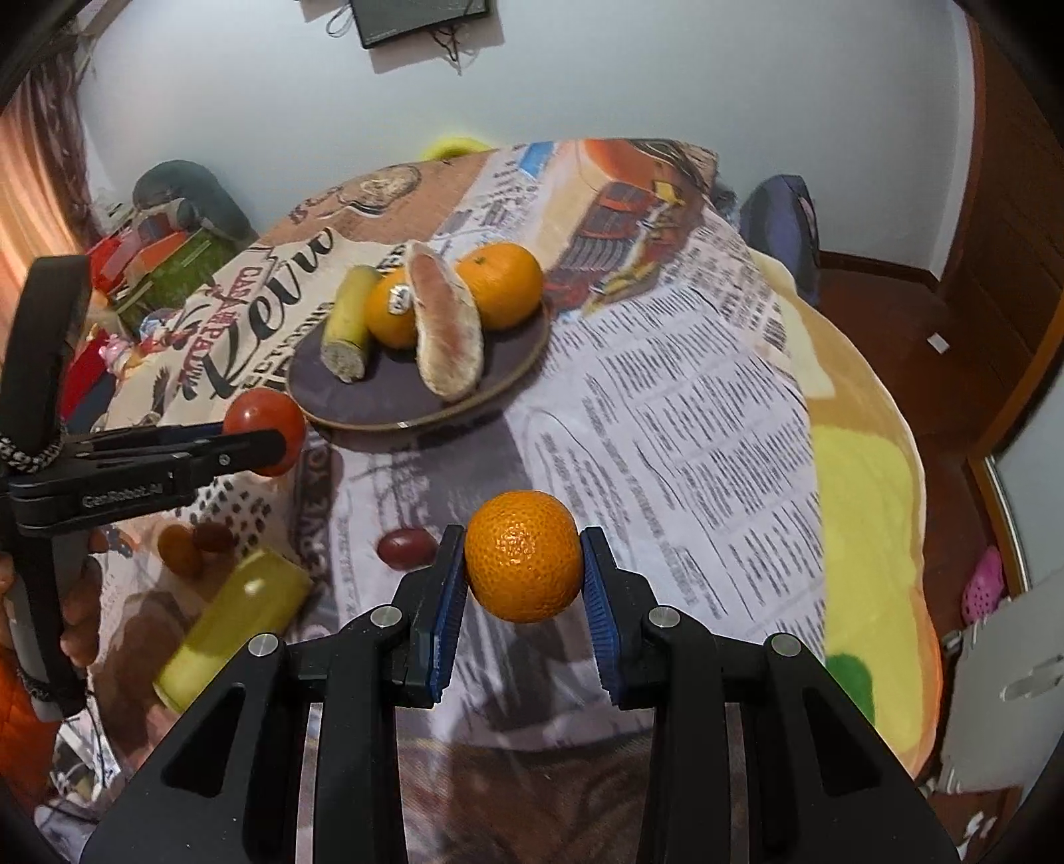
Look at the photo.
With fake shallow focus locked on the nearest part of the scene, which of the tomato seen at (257,409) or the small orange seen at (523,541) would look softer? -> The tomato.
If someone behind the camera can't find the small orange seen at (523,541), should I say check to the right or left of the tomato seen at (257,409)? -> Right.
Counting pixel columns from the left edge, does the small orange seen at (523,541) sit in a higher-numbered column than the tomato seen at (257,409)? -> Yes.
